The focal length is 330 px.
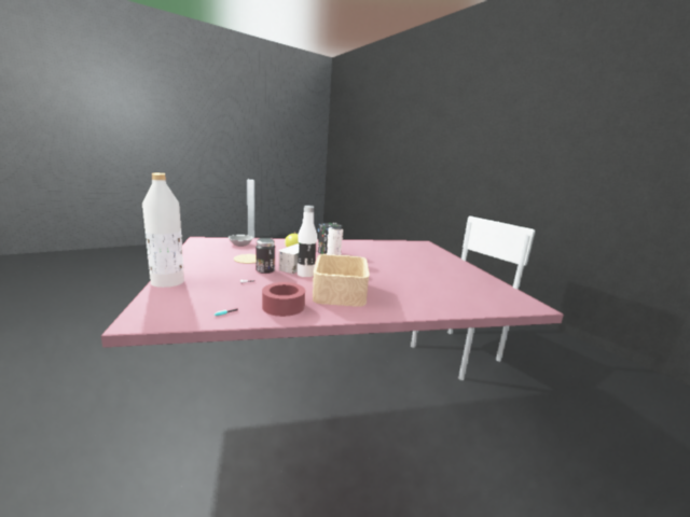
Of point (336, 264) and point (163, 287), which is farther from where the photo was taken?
point (336, 264)

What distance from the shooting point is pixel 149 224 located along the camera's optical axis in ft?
2.90

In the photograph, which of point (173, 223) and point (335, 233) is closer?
point (173, 223)

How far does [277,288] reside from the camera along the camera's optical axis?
889 mm

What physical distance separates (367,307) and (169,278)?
22.25 inches

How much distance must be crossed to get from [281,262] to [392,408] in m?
0.98

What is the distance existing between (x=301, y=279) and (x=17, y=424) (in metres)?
1.40

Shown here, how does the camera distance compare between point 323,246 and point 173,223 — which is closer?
point 173,223

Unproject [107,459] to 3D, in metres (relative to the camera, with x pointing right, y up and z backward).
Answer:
(-0.902, -0.763, -1.247)

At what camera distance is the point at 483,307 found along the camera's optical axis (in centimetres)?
96.2

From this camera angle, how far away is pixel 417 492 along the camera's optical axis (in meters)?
1.21

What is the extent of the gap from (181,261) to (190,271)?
0.381 feet

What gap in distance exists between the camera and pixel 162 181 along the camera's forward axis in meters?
0.88

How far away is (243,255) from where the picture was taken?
4.124 feet

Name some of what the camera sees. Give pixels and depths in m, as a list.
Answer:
- bin [337, 284]: 0.888 m
- jar [265, 255]: 1.074 m
- bottle [307, 245]: 1.065 m

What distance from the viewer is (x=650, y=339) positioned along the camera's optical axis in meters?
2.10

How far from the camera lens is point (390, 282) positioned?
110.4 cm

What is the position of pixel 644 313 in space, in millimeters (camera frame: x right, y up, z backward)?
(1927, -358, -2117)
